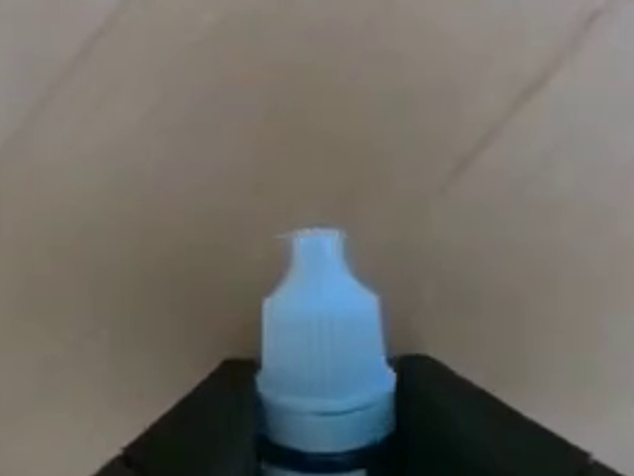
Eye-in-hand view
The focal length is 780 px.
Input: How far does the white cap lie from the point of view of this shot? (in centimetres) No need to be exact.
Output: Roughly 9 centimeters
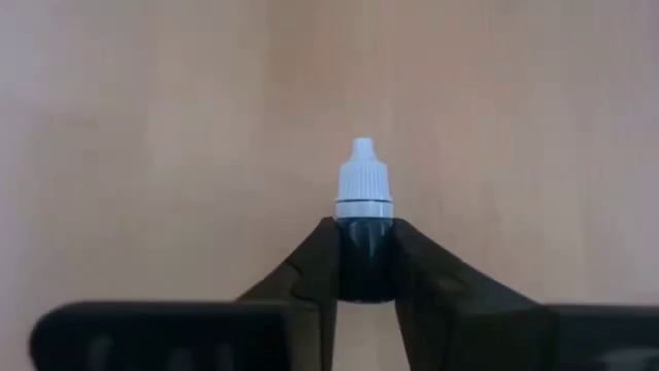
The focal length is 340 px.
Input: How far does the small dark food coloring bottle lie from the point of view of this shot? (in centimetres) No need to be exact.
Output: Roughly 9 centimeters
